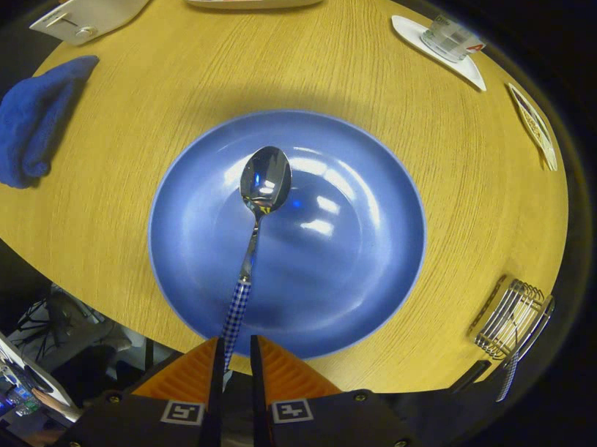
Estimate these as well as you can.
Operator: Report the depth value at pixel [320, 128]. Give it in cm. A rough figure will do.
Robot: 16 centimetres or so.
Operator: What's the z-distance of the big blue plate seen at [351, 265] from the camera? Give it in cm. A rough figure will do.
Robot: It's roughly 18 centimetres from the lens.
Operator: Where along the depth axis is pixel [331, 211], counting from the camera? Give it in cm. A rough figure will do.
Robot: Roughly 18 centimetres.
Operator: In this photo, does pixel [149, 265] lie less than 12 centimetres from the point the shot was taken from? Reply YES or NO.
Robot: NO
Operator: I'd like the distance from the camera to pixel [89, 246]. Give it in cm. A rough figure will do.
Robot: Estimated at 17 centimetres.
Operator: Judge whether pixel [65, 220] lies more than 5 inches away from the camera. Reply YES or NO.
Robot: YES
